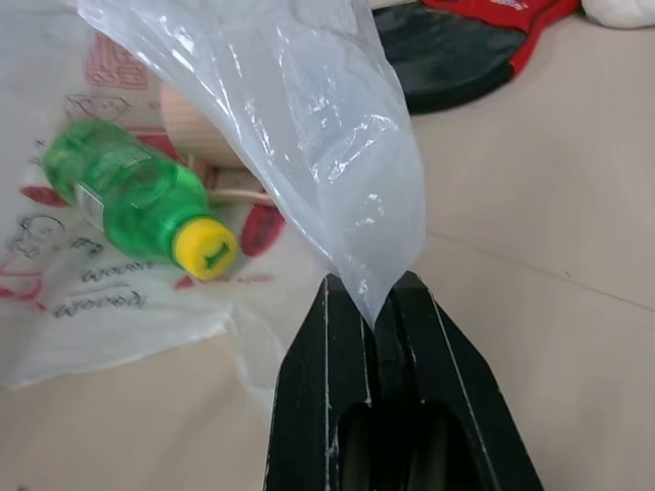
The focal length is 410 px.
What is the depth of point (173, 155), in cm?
25.3
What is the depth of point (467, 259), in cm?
20.5
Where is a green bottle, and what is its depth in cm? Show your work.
Location: (133, 191)
Edge pixels: (115, 245), (168, 158)
Span in the image = sqrt((168 - 115)**2 + (245 - 158)**2) = 102 px
Physical span ~ 5.2 cm
Distance from the camera = focal length * physical span / span in the image = 410 * 5.2 / 102 = 20.9 cm
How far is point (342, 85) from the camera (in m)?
0.103
